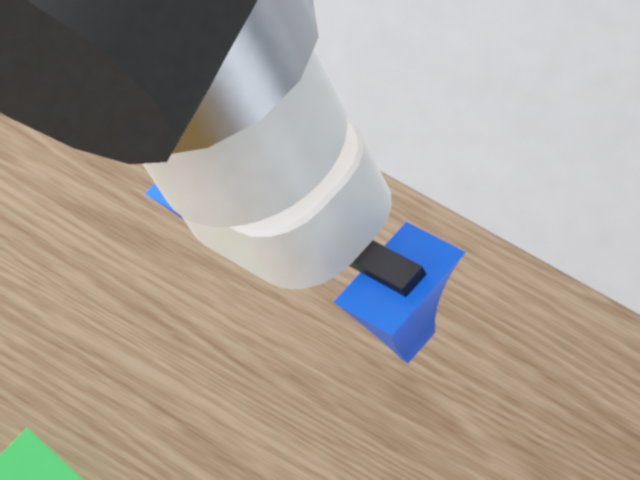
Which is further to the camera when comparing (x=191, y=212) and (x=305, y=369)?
(x=305, y=369)

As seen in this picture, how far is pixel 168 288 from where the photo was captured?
0.979m

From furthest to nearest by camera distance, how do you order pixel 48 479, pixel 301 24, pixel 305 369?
pixel 305 369 > pixel 48 479 > pixel 301 24

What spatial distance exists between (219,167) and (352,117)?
133.6 cm

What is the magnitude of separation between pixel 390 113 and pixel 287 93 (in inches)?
52.84

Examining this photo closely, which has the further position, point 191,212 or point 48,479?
point 48,479

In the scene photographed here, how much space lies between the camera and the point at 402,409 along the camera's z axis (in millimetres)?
957

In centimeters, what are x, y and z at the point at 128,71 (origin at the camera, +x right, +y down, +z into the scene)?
(-5.3, -4.6, 48.4)

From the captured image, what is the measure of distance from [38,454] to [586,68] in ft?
3.766

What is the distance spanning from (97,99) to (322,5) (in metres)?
1.454

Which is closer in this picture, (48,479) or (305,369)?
(48,479)

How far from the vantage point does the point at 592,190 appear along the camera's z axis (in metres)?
1.880

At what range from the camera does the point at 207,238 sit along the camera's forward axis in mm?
640

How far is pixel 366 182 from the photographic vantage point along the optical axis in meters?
0.610

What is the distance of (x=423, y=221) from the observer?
3.256 feet

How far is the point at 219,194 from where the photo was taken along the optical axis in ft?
1.928

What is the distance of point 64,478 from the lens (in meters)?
0.905

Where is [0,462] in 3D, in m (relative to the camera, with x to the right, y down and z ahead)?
(-0.165, 0.115, 0.908)

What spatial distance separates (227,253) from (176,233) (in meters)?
0.356

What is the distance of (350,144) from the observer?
610 millimetres

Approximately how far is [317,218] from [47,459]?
1.185 ft

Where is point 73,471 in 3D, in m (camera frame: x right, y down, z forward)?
(-0.127, 0.119, 0.907)

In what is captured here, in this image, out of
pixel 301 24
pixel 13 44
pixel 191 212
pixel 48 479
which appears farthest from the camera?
pixel 48 479
